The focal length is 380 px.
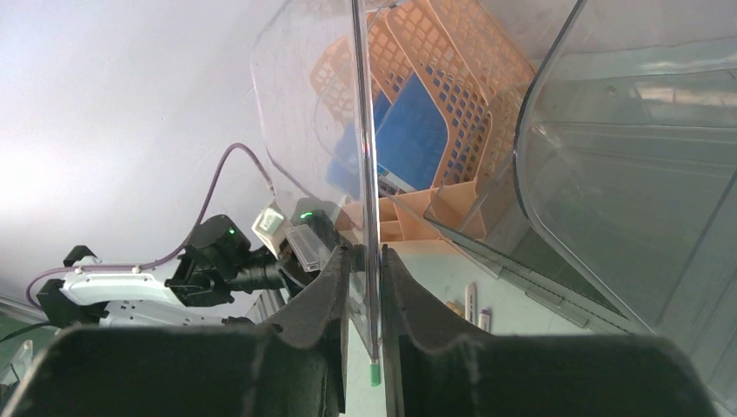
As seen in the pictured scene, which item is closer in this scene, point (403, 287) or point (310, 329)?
point (310, 329)

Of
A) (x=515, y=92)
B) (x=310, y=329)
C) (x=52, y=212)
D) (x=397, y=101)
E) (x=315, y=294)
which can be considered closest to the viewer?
(x=310, y=329)

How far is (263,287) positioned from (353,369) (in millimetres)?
221

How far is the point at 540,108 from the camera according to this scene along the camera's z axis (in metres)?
0.413

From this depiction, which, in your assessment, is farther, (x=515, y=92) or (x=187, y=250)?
(x=515, y=92)

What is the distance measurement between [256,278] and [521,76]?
49.3 centimetres

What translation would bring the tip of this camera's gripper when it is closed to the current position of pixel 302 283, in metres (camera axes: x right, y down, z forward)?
(-0.079, 0.069, 0.283)

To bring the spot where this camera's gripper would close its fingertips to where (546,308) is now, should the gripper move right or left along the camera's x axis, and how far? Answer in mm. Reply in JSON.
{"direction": "right", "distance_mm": 199}

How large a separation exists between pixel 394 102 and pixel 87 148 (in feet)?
2.252

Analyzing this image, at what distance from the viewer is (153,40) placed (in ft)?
2.639

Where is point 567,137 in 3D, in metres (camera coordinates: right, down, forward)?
(0.223, -0.081, 0.423)

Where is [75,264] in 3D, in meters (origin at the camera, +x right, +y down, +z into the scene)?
(-0.454, 0.085, 0.567)

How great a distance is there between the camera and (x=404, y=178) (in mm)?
598

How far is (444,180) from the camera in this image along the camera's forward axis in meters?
0.570

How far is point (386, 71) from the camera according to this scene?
654 millimetres

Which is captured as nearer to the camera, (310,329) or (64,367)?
(64,367)

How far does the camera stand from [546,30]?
0.585 meters

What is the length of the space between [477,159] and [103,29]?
2.616 ft

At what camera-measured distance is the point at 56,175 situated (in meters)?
0.801

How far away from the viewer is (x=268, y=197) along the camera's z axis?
996mm

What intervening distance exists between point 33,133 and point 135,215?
0.250 meters

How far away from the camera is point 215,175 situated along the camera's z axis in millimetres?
928

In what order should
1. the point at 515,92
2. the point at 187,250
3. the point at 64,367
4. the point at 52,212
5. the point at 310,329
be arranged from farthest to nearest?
the point at 52,212 → the point at 515,92 → the point at 187,250 → the point at 310,329 → the point at 64,367

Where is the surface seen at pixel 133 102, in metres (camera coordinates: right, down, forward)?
(-0.527, -0.236, 0.820)

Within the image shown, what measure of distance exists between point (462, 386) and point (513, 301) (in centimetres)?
46.6

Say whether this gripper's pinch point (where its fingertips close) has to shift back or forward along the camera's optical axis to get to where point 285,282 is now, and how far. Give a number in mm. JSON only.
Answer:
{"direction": "forward", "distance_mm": 313}

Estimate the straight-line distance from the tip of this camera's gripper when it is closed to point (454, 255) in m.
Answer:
0.444
